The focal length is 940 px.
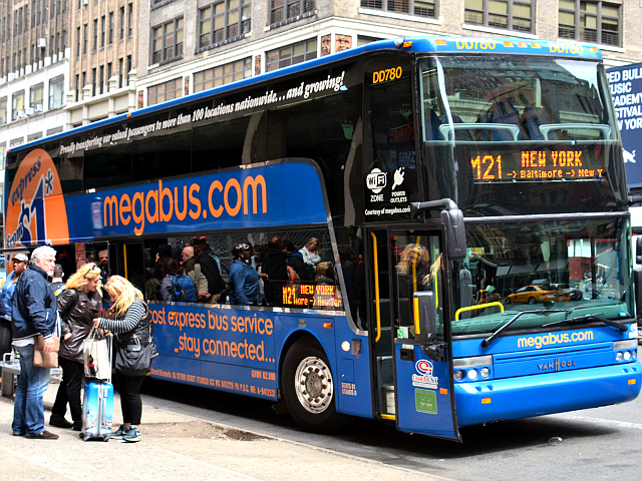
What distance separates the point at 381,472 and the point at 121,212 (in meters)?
7.19

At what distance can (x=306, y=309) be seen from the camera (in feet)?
32.4

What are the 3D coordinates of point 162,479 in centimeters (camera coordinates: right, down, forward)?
(-118, 177, 696)

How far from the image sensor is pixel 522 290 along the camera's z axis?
832cm

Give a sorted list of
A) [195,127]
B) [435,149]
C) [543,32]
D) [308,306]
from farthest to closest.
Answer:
[543,32] → [195,127] → [308,306] → [435,149]

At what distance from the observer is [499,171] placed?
8273 mm

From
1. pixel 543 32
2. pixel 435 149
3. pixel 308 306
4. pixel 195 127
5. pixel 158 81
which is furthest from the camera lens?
pixel 158 81

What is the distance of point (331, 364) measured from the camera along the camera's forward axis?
9500 millimetres

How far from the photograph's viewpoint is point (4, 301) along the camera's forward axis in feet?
39.9

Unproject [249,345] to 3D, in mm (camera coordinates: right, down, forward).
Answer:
(-831, 1215, 10891)

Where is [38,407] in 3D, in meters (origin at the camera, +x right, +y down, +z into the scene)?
(-2.60, 1.54, 8.66)

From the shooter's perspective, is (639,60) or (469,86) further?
(639,60)

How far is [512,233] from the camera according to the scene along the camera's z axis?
27.1 feet

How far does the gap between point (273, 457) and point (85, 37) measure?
6126 centimetres

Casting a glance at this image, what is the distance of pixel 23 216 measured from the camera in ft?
57.1

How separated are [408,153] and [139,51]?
4924 centimetres

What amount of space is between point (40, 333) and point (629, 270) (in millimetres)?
5442

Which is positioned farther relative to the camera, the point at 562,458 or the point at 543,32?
the point at 543,32

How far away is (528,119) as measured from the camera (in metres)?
8.52

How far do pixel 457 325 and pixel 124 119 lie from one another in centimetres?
739

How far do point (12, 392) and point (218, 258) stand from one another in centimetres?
322

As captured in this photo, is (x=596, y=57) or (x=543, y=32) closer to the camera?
(x=596, y=57)

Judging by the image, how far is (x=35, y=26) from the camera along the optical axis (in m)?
74.2
